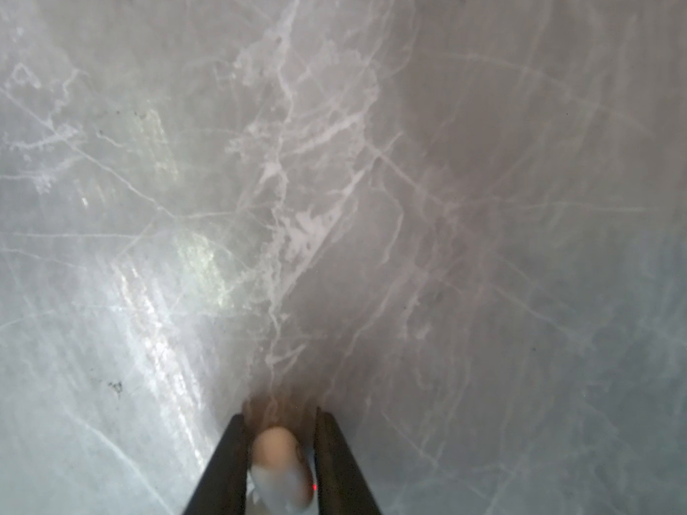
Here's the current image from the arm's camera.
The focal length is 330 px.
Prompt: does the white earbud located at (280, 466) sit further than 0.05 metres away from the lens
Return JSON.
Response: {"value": true}

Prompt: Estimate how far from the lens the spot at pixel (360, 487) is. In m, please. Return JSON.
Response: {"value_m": 0.072}

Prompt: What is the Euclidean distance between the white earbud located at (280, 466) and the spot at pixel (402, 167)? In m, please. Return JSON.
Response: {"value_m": 0.080}

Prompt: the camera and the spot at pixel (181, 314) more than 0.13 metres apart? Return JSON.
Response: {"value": false}

